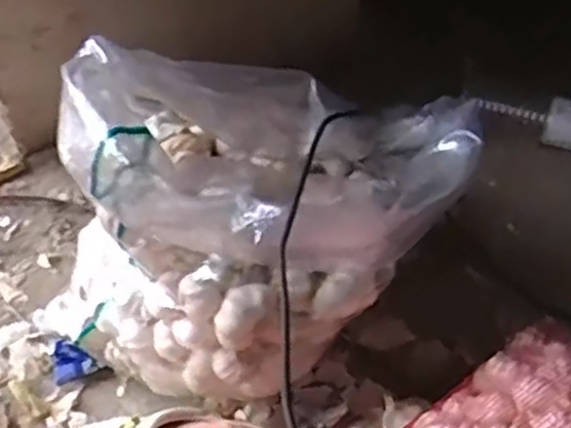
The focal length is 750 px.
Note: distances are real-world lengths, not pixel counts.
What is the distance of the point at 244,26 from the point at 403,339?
41.1cm

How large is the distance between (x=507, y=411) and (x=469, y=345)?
18.3 centimetres

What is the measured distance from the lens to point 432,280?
2.637 ft

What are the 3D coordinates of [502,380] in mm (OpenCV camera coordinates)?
(195, 149, 654)

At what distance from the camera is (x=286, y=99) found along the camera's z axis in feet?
2.15

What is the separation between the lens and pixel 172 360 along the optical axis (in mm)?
671

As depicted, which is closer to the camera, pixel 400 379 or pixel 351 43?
pixel 400 379

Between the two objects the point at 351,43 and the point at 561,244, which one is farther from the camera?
the point at 351,43

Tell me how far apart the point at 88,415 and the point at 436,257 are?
403mm

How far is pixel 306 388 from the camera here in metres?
0.77

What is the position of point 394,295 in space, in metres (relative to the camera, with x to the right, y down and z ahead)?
(0.120, 0.088, 0.804)

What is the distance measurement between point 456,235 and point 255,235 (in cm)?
33.9

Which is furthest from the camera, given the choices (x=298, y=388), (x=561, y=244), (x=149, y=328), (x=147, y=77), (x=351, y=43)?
(x=351, y=43)

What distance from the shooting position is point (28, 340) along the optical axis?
2.682 ft

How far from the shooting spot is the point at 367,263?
0.61m

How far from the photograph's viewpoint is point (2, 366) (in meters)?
0.81

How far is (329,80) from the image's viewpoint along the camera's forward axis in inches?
39.24

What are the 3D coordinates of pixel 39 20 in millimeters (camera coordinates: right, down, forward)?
(-249, -197, 803)

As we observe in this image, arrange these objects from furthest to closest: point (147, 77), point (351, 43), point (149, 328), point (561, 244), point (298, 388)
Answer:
point (351, 43)
point (561, 244)
point (298, 388)
point (149, 328)
point (147, 77)

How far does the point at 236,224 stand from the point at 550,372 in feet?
1.00

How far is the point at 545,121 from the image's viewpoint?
0.89 meters

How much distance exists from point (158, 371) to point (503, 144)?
0.49 metres

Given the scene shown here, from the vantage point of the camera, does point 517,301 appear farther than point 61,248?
No
